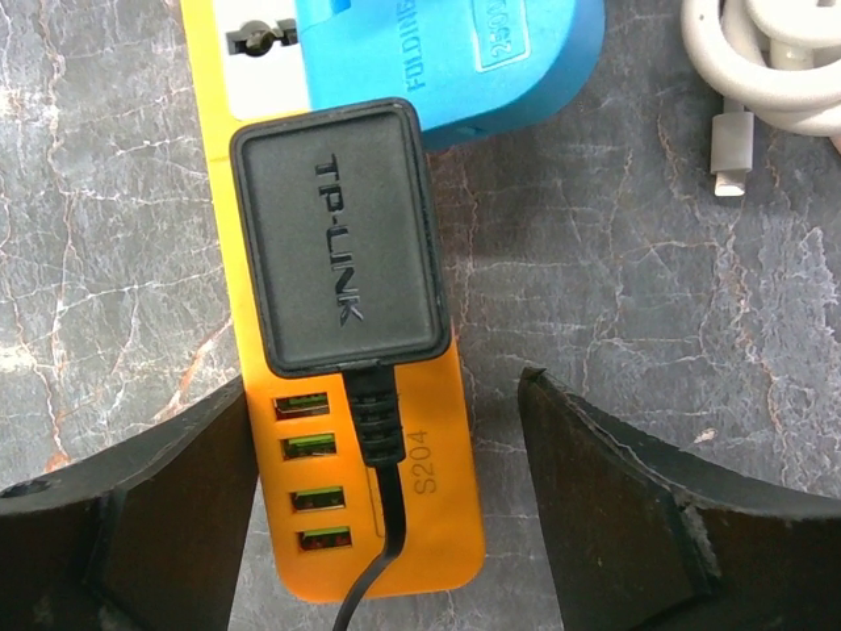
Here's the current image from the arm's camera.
Does the direction the gripper faces take it within 0.043 m of the chunky blue adapter?
No.
Can you tell me the distance from the gripper's fingers to the orange power strip? Round it.
Around 0.04 m.
